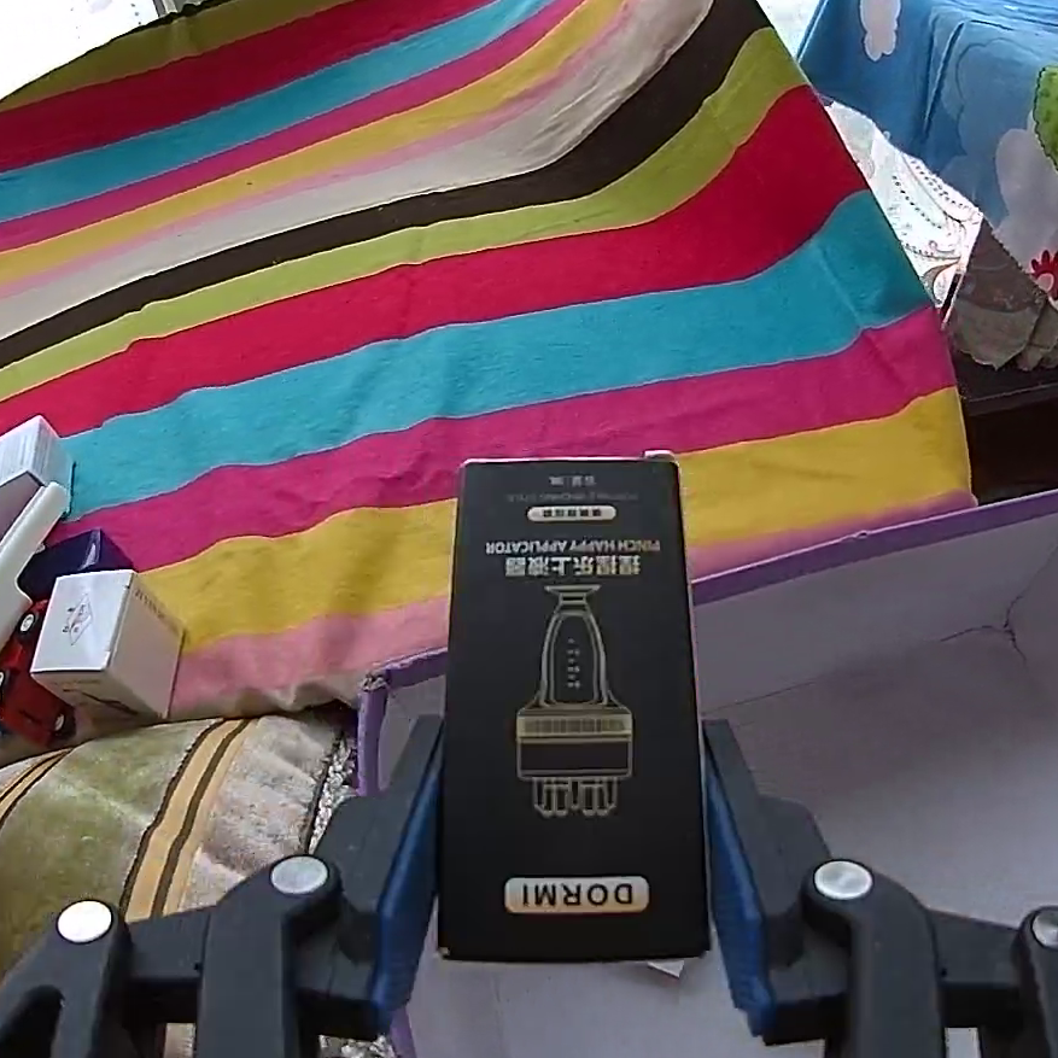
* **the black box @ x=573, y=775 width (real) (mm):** 37
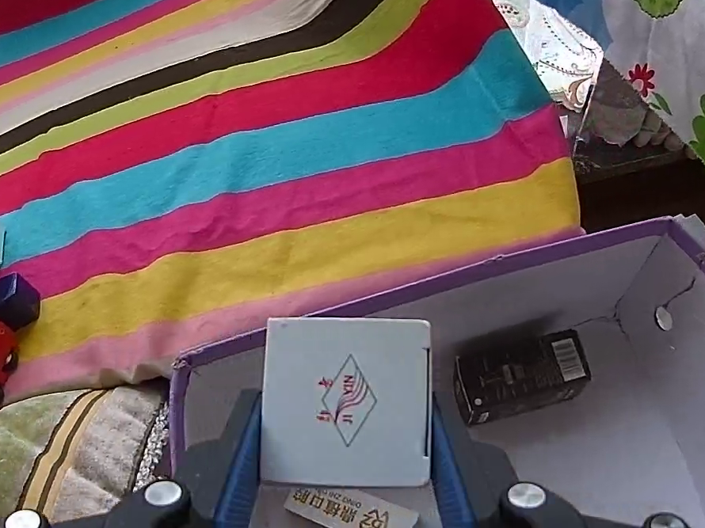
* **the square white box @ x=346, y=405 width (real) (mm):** 39
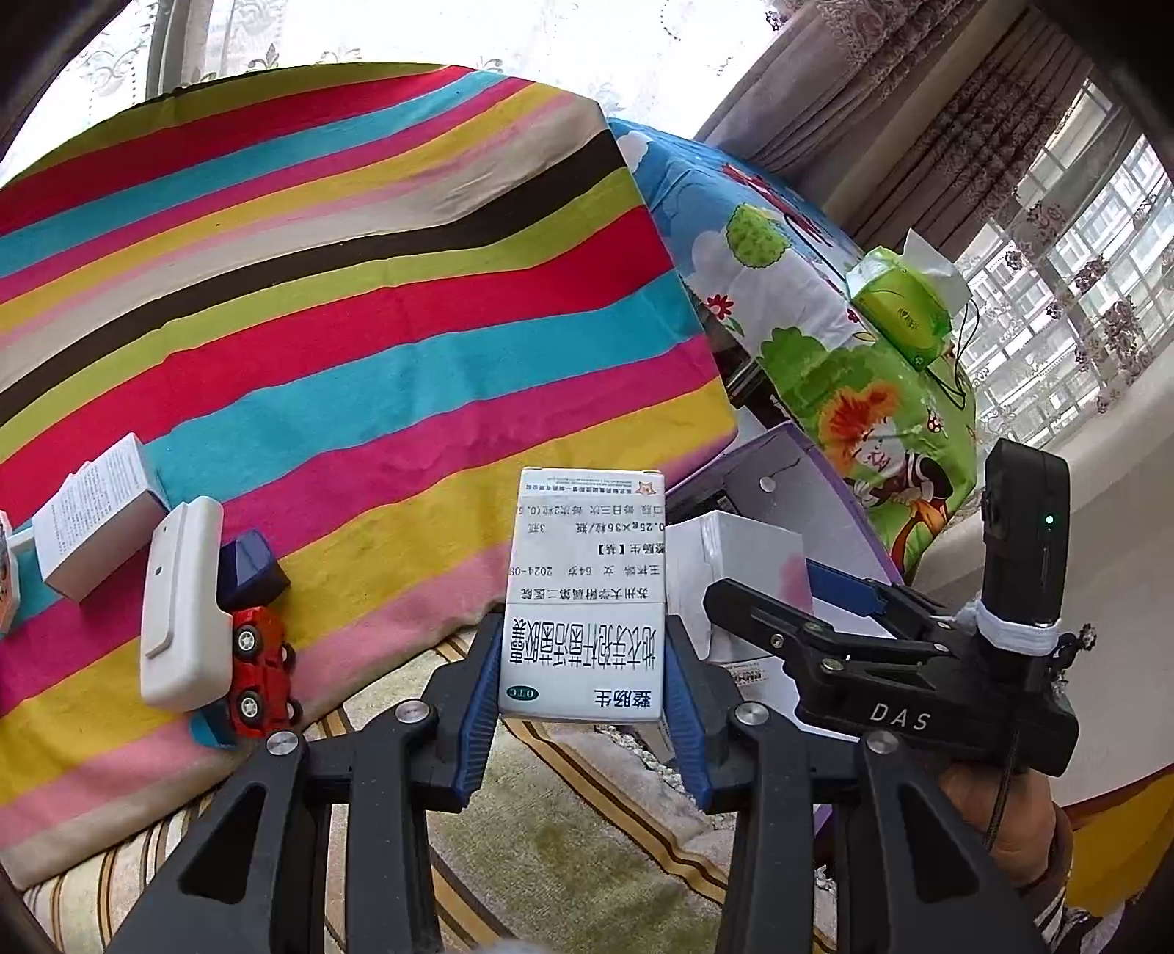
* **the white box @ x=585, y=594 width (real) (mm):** 39
